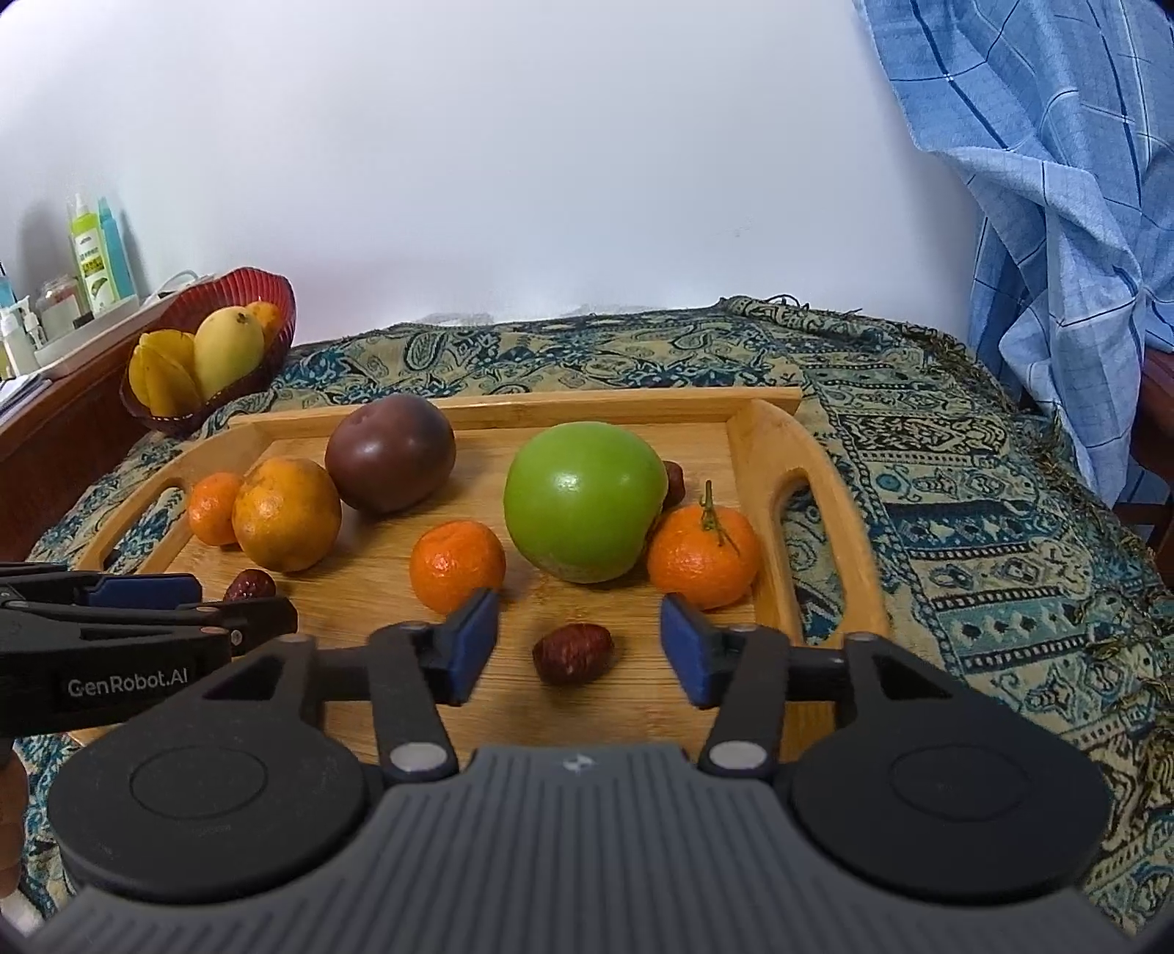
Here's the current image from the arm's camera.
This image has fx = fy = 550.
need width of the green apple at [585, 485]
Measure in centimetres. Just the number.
5.4
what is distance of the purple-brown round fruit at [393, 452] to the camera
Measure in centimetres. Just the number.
23.6
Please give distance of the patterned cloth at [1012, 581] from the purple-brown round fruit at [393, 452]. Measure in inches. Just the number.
11.2
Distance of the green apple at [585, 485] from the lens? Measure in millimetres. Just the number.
179
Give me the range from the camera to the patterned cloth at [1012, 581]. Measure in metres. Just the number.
0.182
